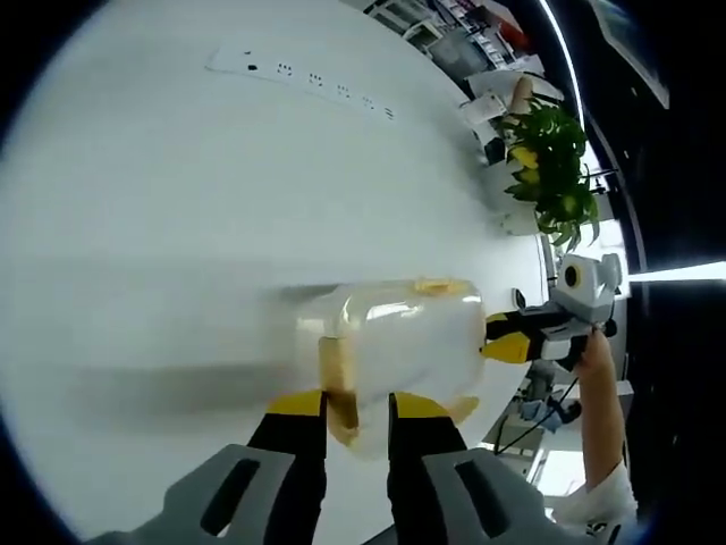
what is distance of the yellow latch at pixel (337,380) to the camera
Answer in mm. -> ~102 mm
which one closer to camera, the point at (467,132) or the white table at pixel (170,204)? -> the white table at pixel (170,204)
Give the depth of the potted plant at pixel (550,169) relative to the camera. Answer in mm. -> ~331 mm
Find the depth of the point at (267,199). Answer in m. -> ~0.171 m
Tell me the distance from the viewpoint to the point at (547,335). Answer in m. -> ~0.170 m
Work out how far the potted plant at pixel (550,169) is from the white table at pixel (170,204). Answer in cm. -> ~58.9 cm
